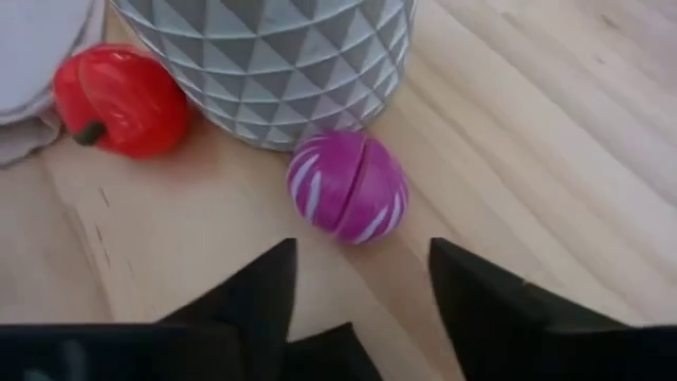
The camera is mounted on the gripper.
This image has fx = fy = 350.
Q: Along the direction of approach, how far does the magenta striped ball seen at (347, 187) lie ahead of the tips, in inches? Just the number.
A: 1.3
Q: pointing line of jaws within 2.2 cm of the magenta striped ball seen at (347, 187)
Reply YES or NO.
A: YES
